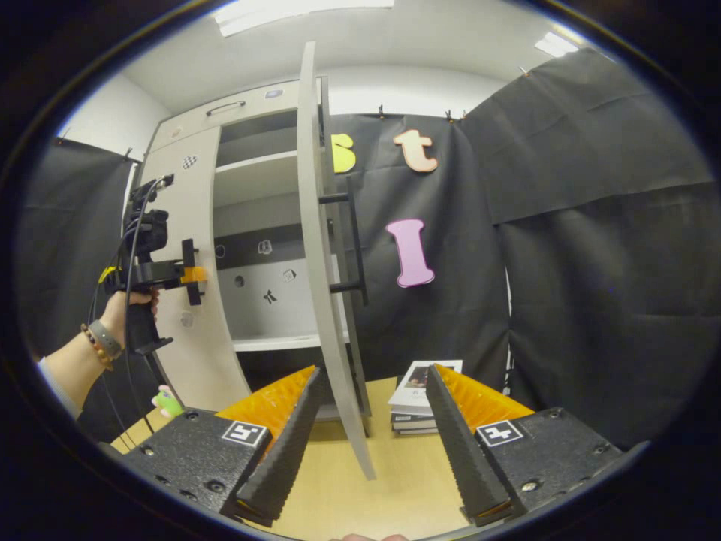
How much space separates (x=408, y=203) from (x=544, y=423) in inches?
40.79

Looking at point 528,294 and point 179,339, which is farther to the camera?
point 528,294

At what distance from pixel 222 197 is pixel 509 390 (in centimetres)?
166.6

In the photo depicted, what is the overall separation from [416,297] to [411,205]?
455 mm

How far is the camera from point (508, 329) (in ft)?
3.320

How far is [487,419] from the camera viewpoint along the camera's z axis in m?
0.075

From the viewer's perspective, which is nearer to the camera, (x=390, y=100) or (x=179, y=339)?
(x=179, y=339)

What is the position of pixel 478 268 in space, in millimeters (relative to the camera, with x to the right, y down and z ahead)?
(538, -12, 1002)

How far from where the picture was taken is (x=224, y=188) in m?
0.534

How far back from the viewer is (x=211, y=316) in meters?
0.427

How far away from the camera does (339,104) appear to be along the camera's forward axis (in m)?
1.026

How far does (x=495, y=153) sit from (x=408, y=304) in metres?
0.894

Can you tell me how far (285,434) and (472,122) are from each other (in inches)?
56.39

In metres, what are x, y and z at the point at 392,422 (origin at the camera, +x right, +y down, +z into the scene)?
(0.075, 0.430, 0.485)

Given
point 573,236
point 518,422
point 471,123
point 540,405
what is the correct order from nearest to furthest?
1. point 518,422
2. point 573,236
3. point 540,405
4. point 471,123

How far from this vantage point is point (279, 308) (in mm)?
729

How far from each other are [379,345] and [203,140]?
1030 mm

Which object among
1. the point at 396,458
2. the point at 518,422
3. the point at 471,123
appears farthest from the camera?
the point at 471,123

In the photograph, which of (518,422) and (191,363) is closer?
(518,422)

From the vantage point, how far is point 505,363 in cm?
102.9

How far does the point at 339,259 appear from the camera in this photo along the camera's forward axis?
0.441 m

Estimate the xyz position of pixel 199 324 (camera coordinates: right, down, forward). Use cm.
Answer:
(-35.1, 12.8, 42.5)

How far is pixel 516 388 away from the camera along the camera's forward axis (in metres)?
0.964
